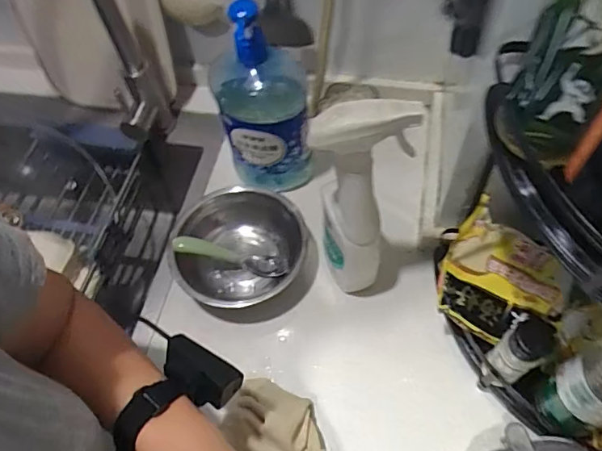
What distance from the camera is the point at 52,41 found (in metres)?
0.705

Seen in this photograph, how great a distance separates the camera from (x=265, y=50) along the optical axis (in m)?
0.527

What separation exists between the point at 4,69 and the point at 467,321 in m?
0.797

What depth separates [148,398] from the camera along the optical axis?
0.371m

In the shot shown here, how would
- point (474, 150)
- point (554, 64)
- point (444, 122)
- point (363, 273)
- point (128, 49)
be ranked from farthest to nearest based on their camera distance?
point (444, 122)
point (128, 49)
point (363, 273)
point (474, 150)
point (554, 64)

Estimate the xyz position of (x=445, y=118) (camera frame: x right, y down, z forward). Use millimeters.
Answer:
(213, -158, 704)

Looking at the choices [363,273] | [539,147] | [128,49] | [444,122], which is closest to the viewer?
[539,147]

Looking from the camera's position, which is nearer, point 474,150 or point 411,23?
point 474,150

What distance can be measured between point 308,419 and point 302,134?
1.105ft

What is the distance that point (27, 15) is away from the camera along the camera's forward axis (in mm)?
693

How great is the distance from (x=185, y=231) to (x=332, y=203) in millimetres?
216

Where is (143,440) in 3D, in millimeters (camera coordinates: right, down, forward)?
(-115, 157, 353)

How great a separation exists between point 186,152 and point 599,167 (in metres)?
0.607

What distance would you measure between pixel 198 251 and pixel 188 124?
0.847 feet

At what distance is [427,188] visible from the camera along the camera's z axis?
0.676 metres

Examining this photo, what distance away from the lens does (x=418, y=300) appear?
585mm

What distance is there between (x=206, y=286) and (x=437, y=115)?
0.425 meters

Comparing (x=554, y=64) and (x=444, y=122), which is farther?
(x=444, y=122)

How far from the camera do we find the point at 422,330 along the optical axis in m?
0.565

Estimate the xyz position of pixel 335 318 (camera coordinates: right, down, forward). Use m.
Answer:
(0.043, 0.116, 0.595)

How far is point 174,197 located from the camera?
2.917 ft

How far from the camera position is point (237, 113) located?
24.01 inches

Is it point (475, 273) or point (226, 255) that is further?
point (226, 255)
